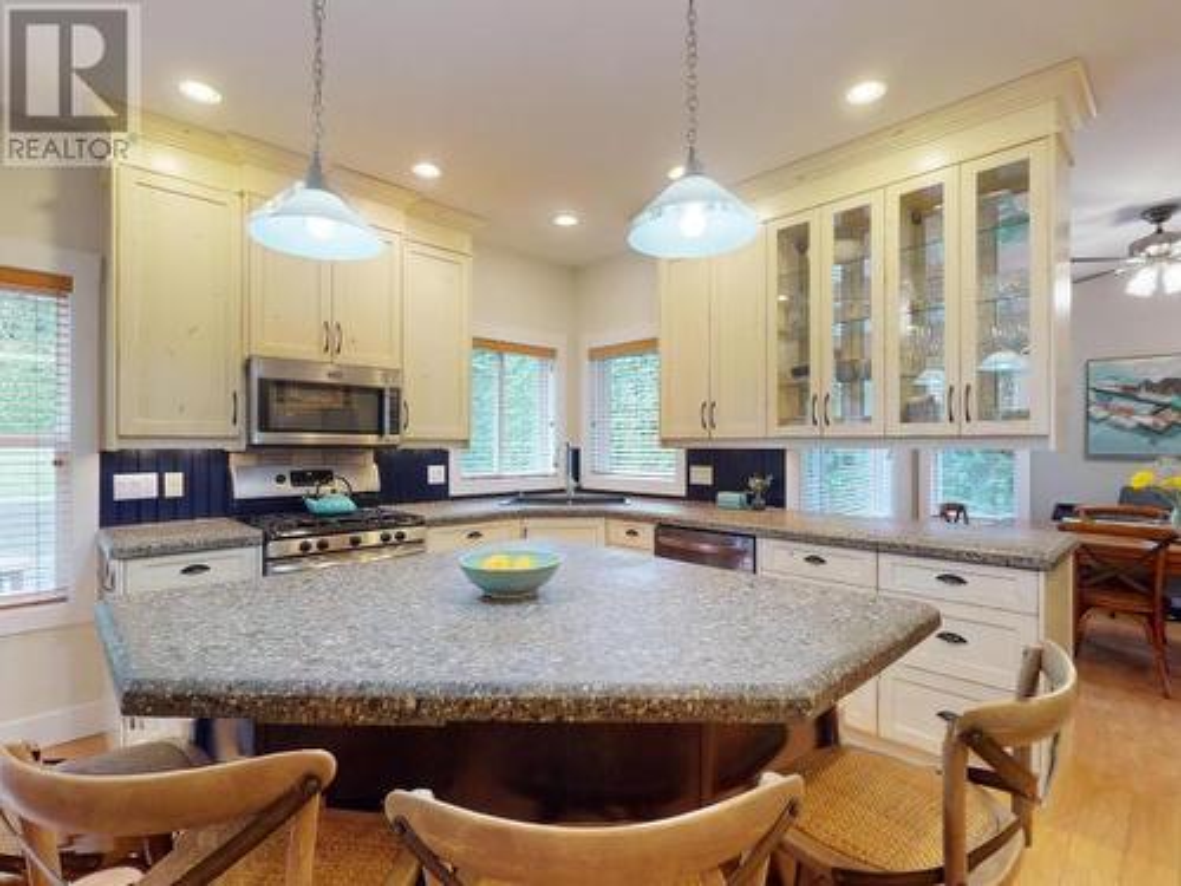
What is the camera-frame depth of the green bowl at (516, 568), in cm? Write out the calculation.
Opposite edges: (460, 568), (560, 562)
Actual span across the view ~ 24.7 cm
Span in pixels = sqrt((560 - 460)**2 + (568 - 562)**2) = 100 px
Focal length ~ 620 px
Depth = focal length * actual span / span in pixels = 620 * 24.7 / 100 = 153.1 cm
